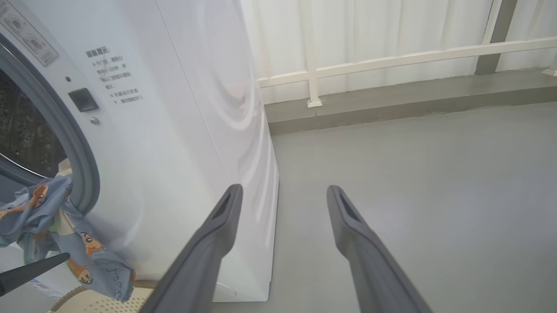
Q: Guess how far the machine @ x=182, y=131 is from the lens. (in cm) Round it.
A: 21cm
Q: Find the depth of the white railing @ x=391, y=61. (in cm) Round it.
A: 98cm
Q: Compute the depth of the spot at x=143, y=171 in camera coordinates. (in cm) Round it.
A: 24cm
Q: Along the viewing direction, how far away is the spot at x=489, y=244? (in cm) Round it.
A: 47cm
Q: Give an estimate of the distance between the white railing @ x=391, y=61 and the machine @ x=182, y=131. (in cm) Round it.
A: 111cm
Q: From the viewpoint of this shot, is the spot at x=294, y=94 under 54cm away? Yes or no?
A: no
